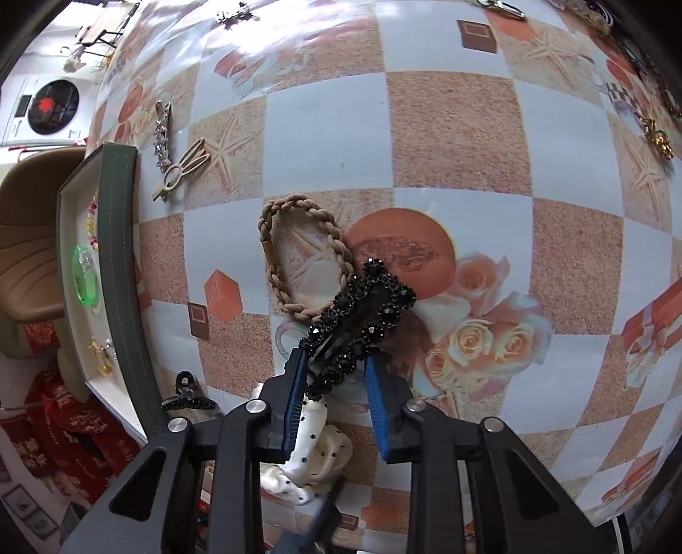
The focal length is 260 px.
[INFO] estimated depth of the black beaded clip near <358, 324>: 11.2 cm.
[INFO] the black beaded clip near <358, 324> breadth: 3.0 cm.
[INFO] range to the glossy checked tablecloth near <452, 128>: 9.2 cm.
